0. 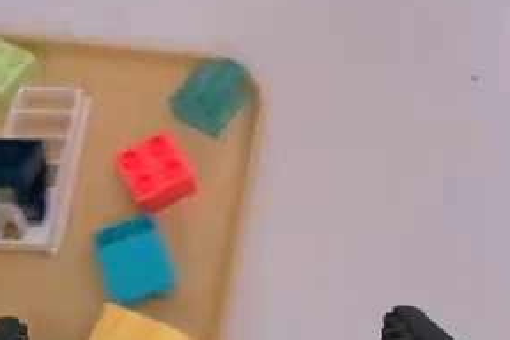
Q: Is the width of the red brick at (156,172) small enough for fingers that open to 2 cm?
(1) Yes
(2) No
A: (2)
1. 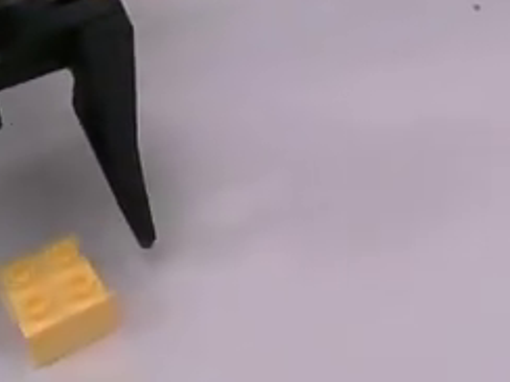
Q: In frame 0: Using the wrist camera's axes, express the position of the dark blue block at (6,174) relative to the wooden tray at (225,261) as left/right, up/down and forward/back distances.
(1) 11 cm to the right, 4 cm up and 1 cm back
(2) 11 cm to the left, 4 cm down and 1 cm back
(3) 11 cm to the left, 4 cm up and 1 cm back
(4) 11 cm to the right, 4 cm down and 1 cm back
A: (3)
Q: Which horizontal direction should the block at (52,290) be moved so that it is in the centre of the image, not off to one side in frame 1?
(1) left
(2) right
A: (2)
